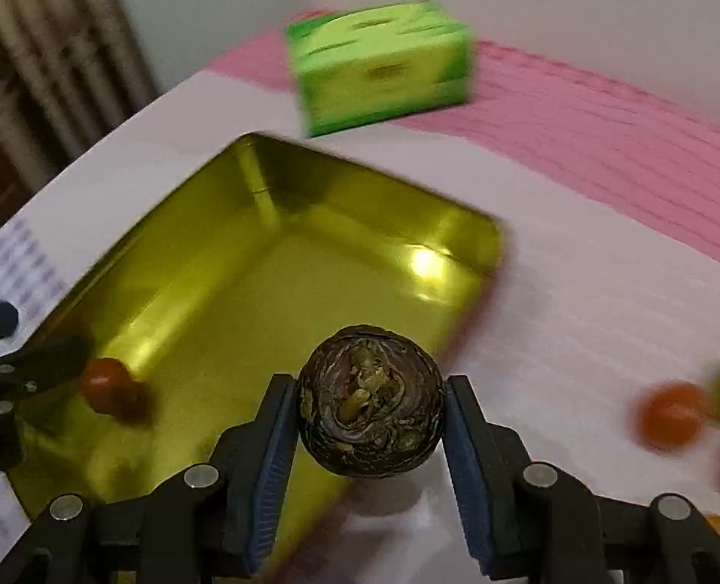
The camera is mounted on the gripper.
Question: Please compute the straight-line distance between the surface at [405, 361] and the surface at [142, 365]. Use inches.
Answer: 7.3 in

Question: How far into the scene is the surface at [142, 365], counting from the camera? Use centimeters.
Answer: 23.7 cm

